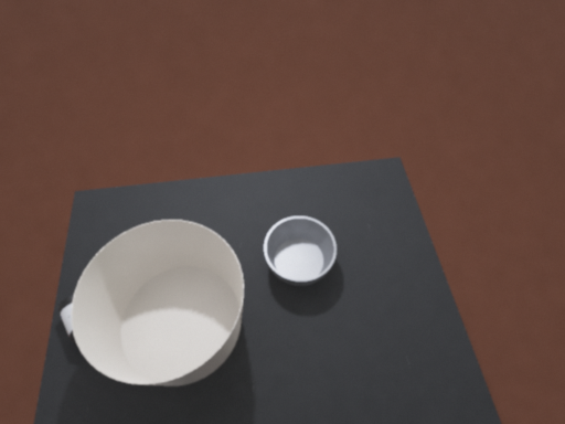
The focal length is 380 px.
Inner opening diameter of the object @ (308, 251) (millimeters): 127
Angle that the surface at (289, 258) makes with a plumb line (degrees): 90
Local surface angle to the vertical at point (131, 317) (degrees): 90
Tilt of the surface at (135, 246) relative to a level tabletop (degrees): 84
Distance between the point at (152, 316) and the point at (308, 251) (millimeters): 320
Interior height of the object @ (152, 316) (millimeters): 151
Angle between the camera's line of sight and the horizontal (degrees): 58
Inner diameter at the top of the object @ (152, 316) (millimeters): 251
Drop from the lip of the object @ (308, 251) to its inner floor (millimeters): 56
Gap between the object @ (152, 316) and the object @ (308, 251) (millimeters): 66
